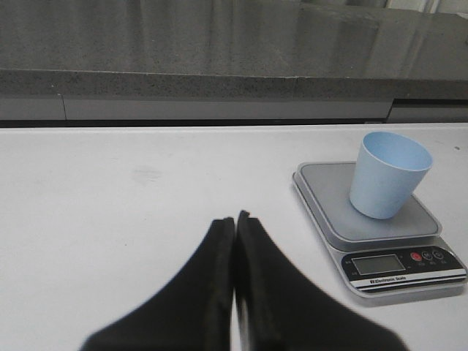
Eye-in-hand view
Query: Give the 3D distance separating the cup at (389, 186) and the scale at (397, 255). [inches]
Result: About 3.2 inches
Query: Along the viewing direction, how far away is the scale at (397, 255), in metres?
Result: About 0.405 metres
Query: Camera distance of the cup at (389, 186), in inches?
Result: About 15.3 inches
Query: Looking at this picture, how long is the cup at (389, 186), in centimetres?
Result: About 10.2 centimetres
